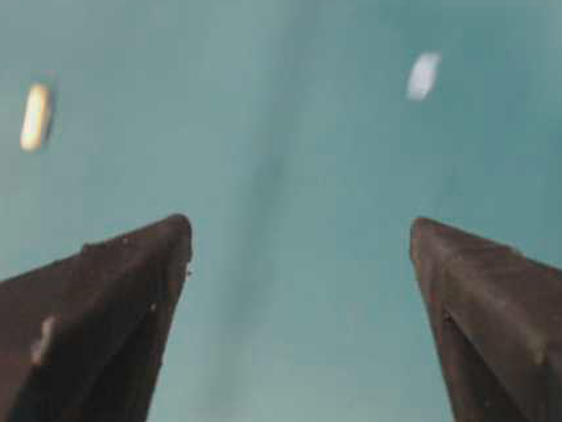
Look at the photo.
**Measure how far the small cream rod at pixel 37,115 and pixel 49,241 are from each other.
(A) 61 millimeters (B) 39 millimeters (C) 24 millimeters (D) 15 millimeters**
(A) 61 millimeters

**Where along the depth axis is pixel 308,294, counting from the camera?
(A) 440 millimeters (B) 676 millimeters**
(A) 440 millimeters

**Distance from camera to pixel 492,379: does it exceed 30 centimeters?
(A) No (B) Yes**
(A) No

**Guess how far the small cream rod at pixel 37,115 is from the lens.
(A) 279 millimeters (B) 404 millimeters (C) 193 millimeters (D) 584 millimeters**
(B) 404 millimeters

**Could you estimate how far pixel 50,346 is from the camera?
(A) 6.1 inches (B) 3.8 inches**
(B) 3.8 inches

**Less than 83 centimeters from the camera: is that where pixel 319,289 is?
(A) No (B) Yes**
(B) Yes

